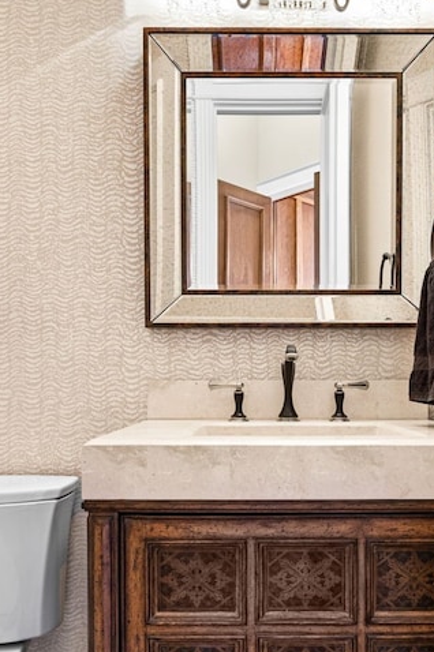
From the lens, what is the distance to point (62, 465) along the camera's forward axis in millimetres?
1829

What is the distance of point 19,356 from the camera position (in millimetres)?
1855

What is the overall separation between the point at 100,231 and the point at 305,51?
28.0 inches

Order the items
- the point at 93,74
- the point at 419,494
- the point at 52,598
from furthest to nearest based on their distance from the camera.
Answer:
the point at 93,74 → the point at 52,598 → the point at 419,494

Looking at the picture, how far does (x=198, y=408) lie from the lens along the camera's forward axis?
1.82 m

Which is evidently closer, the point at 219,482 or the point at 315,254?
the point at 219,482

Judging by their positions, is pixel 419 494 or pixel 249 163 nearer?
pixel 419 494

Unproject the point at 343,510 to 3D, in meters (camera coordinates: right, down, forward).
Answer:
(0.22, 0.32, 1.15)

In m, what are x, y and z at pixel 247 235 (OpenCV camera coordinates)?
(0.08, -0.23, 1.83)

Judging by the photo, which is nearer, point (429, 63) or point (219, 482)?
point (219, 482)

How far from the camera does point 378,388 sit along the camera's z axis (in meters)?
1.80

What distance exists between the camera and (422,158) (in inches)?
71.2

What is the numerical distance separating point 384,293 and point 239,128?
0.58 meters

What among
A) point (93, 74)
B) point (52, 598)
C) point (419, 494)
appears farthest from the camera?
point (93, 74)

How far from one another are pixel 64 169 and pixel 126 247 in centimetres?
26

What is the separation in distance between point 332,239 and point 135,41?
0.74 meters

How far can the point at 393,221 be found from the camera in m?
1.83

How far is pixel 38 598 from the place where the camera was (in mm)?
1548

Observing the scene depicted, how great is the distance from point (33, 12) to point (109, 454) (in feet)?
4.30

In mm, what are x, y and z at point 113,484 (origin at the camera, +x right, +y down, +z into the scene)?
(-174, 273, 1163)

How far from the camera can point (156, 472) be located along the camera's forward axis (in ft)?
3.81

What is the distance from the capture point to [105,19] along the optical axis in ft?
6.26

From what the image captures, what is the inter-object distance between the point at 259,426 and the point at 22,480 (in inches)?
23.3
